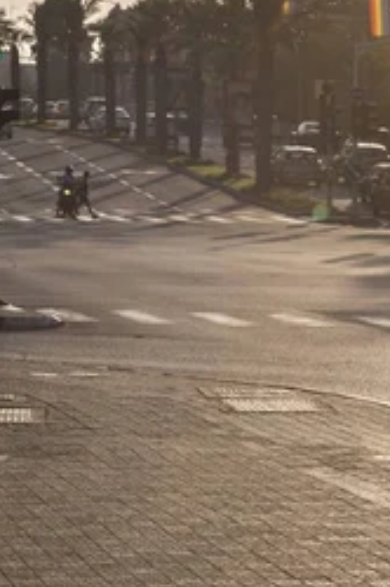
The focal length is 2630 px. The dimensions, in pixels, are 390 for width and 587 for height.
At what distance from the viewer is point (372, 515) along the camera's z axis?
14.5 meters

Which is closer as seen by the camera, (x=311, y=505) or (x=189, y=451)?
(x=311, y=505)

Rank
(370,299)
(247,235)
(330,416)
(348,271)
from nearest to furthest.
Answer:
(330,416) < (370,299) < (348,271) < (247,235)

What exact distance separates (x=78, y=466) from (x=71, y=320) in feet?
61.6

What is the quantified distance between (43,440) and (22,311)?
1915 cm

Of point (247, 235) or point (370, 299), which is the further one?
point (247, 235)

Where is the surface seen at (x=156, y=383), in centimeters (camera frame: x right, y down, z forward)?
(-36, 83, 2409)

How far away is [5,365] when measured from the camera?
26709 mm

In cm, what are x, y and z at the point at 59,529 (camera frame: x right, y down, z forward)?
(-70, 123, 1365)

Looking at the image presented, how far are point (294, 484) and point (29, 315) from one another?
19496 mm

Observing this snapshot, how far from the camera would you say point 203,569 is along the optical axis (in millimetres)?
12307

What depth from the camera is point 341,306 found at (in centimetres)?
3845

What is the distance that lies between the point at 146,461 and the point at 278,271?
32569 mm

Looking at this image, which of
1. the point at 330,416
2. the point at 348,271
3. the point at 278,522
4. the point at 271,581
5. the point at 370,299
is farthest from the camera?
the point at 348,271

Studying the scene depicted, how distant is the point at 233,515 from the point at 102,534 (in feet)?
3.67

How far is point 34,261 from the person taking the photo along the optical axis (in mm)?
54575

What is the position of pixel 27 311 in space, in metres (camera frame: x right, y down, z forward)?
(-2.40, 0.25, 37.67)

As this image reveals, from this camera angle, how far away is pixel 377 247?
2410 inches

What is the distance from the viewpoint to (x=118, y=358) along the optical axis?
92.2 feet

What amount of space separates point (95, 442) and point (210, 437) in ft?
3.12

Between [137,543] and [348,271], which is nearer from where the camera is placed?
[137,543]

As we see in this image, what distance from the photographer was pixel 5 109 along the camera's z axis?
124ft

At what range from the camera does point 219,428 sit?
1961cm
